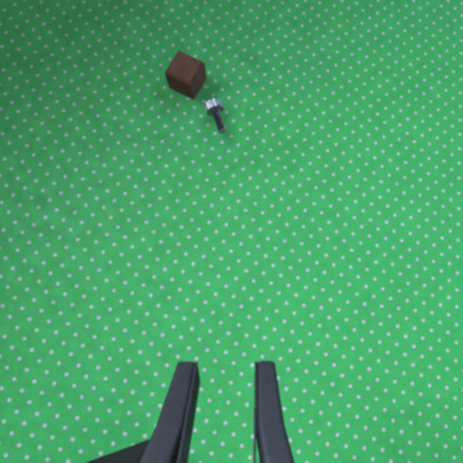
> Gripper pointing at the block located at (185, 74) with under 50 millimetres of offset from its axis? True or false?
false
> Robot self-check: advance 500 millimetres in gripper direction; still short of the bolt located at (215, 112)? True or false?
false
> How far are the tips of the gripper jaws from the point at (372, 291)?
171 millimetres
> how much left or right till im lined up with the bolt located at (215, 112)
left by 23 millimetres
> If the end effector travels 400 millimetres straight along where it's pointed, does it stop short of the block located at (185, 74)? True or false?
false
